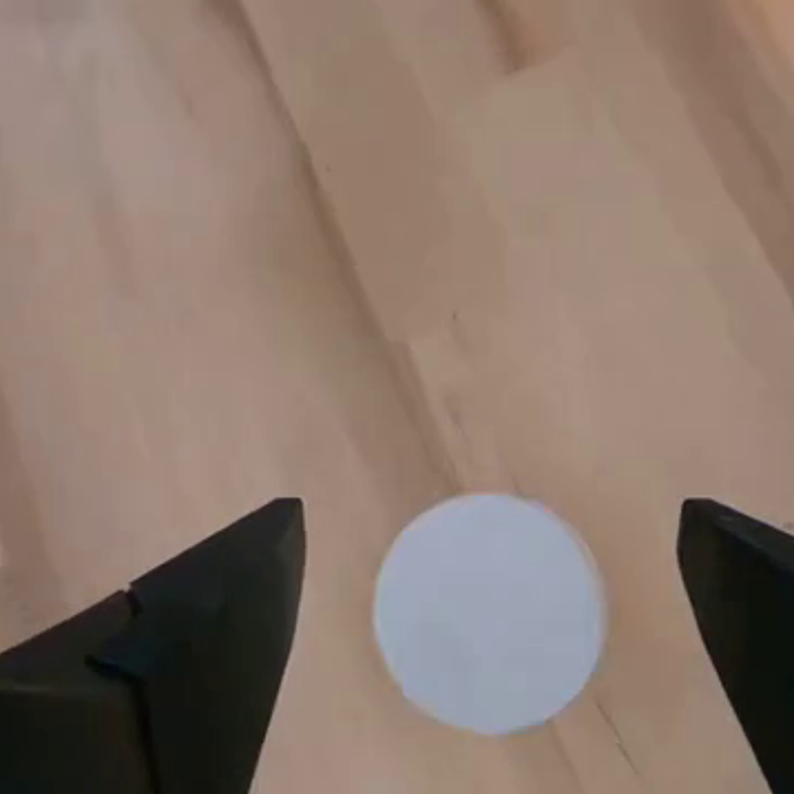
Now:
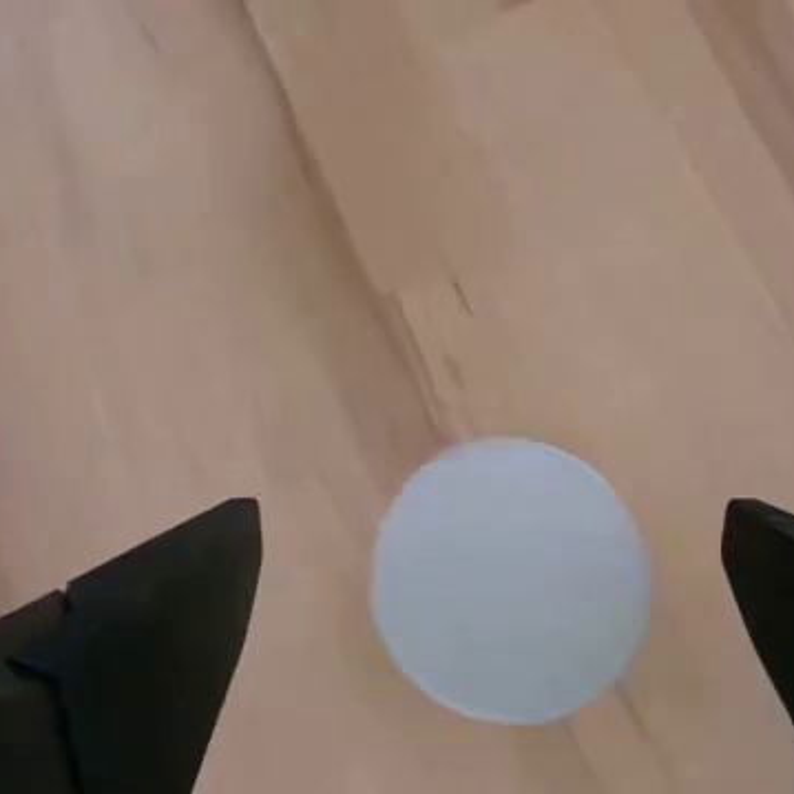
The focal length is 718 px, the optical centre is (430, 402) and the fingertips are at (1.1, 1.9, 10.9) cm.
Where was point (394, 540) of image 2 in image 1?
[395, 570]
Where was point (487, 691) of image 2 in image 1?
[469, 706]
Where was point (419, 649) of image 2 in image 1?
[414, 670]
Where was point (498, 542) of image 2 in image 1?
[482, 584]
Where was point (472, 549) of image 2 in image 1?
[460, 589]
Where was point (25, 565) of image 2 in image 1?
[77, 572]
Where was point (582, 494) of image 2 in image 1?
[553, 543]
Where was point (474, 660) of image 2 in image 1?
[459, 680]
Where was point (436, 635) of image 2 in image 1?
[429, 659]
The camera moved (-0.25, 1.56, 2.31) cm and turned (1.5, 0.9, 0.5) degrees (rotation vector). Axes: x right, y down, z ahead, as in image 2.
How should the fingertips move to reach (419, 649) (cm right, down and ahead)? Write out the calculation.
Match in image 1: (414, 670)
Lens distortion: small
Without the rotation = (414, 670) rotated by (-1.5, -0.9, -0.5) degrees = (405, 692)
Parallax in y = 692 - 649 = 43 px
Pixels from centre = 692 - 402 = 290 px
Depth = (focal length * move down - pixels from centre * move ahead) / parallax = (718 * 1.56 - 290 * 2.31) / 43 = (1120.08 - 669.9) / 43 = 450.18 / 43 = 10.5 cm
Right of the camera = (x - centre x) * depth / focal length = (419 - 430) * 10.5 / 718 = -0.2 cm
Down from the camera = (y - centre y) * depth / focal length = (649 - 402) * 10.5 / 718 = 3.6 cm
Offset = (right, down, depth) - fingertips = (-0.2, 3.6, 10.5) - (1.1, 1.9, 10.9) = (-1.3, 1.7, -0.4) cm
Between the fingers? maybe
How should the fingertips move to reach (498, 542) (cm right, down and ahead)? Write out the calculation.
Match in image 1: (482, 584)
Lens distortion: small
Without the rotation = (482, 584) rotated by (-1.5, -0.9, -0.5) degrees = (473, 604)
Parallax in y = 604 - 542 = 62 px
Pixels from centre = 604 - 402 = 202 px
Depth = (focal length * move down - pixels from centre * move ahead) / parallax = (718 * 1.56 - 202 * 2.31) / 62 = (1120.08 - 466.62) / 62 = 653.46 / 62 = 10.5 cm
Right of the camera = (x - centre x) * depth / focal length = (498 - 430) * 10.5 / 718 = 1.0 cm
Down from the camera = (y - centre y) * depth / focal length = (542 - 402) * 10.5 / 718 = 2.0 cm
Offset = (right, down, depth) - fingertips = (1.0, 2.0, 10.5) - (1.1, 1.9, 10.9) = (-0.1, 0.1, -0.4) cm
Between the fingers? yes
